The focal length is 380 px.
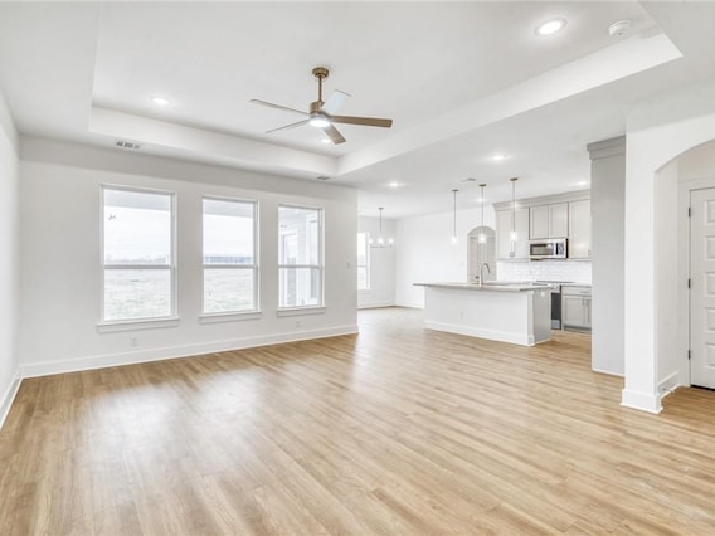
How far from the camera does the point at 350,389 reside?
398 centimetres

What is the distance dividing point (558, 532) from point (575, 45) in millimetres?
3456

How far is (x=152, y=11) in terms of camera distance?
2.64 meters

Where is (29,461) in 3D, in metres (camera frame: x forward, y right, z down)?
(2.46, -2.19, 1.29)

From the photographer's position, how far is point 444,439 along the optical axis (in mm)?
2824

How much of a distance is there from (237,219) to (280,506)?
4.77 meters

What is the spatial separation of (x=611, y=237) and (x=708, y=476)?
283cm

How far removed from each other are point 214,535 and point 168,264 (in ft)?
14.1

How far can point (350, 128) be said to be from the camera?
4.99 metres

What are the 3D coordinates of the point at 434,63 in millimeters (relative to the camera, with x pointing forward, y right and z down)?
(3405, 684, -1822)

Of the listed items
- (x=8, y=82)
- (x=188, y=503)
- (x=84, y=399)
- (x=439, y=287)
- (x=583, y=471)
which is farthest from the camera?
(x=439, y=287)

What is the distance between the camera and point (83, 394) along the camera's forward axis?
3.77 meters

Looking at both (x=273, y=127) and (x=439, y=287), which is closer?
(x=273, y=127)

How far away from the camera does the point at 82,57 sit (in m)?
2.72

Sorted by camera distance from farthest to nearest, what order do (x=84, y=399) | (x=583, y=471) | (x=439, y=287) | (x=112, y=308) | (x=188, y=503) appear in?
1. (x=439, y=287)
2. (x=112, y=308)
3. (x=84, y=399)
4. (x=583, y=471)
5. (x=188, y=503)

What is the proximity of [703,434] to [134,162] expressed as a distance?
6.59m

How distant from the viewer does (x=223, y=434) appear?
2.89 m

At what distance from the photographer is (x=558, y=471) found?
241 cm

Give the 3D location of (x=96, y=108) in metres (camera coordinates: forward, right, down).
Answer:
(4.21, -2.96, -1.81)

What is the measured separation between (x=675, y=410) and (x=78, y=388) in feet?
19.0

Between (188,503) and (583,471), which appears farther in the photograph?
(583,471)

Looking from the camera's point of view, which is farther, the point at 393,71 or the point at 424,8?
the point at 393,71

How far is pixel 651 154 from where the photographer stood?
11.2 feet
